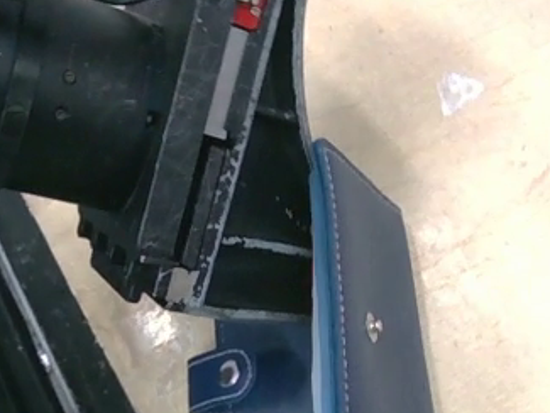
Q1. How far away does point [65, 159] sit from the point where this was shot?
A1. Seen from the camera, point [65, 159] lies at a depth of 193 millimeters.

Q2. Figure out the depth difference between point [22, 232] and the closer point [149, 104]
A2. The depth of point [22, 232] minus the depth of point [149, 104] comes out to 156 millimeters.

Q3. Checking: how far is point [22, 232] from point [65, 159]?
A3. As the crow flies, point [22, 232] to point [65, 159] is 172 millimeters.

Q4. Tell me the distance from the viewpoint to point [364, 43].
A4. The z-distance from the camera to point [364, 43] is 313 millimeters.

Q5. When you look at this picture and think about how far things are from the camera, which would you say is nearer, point [14, 21] or point [234, 357]?
A5. Looking at point [14, 21] and point [234, 357], the camera sits closer to point [14, 21].

Q6. What is the distance between the camera and point [132, 237]?
A6. Seen from the camera, point [132, 237] lies at a depth of 193 millimeters.

Q7. Estimate how far point [14, 21] lies from point [149, 104] in the physical scene.
A7. The real-world distance between point [149, 104] and point [14, 21] is approximately 38 millimeters.

